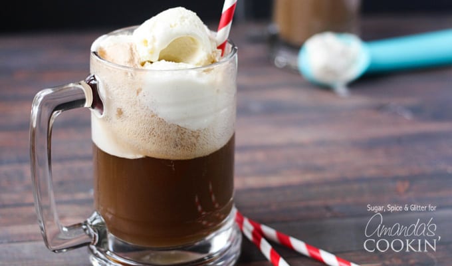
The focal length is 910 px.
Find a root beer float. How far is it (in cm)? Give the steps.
Position in the image: (164, 131)
Opposite edges: (162, 245), (164, 11)
Size in pixels = sqrt((164 - 162)^2 + (245 - 11)^2) = 234 px
Actual size: about 13.3 cm
Distance = focal length * actual size / size in pixels = 910 * 13.3 / 234 = 51.7 cm
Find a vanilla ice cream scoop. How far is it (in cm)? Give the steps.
Position in the image: (175, 39)
Opposite edges: (133, 34), (216, 44)
Size in pixels = sqrt((216 - 133)^2 + (44 - 34)^2) = 84 px
Actual size: about 4.7 cm
Distance = focal length * actual size / size in pixels = 910 * 4.7 / 84 = 50.9 cm
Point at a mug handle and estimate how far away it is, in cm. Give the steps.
Position in the image: (43, 160)
Opposite edges: (52, 251), (60, 86)
Size in pixels = sqrt((60 - 52)^2 + (251 - 86)^2) = 165 px
Actual size: about 9.3 cm
Distance = focal length * actual size / size in pixels = 910 * 9.3 / 165 = 51.3 cm
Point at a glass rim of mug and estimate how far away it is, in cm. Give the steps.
Position in the image: (127, 68)
Opposite edges: (90, 50), (230, 60)
Size in pixels = sqrt((230 - 90)^2 + (60 - 50)^2) = 140 px
Actual size: about 8.0 cm
Distance = focal length * actual size / size in pixels = 910 * 8.0 / 140 = 52.0 cm
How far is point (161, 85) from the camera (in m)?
0.498
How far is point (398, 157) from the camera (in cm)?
69.7
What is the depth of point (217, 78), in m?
0.513
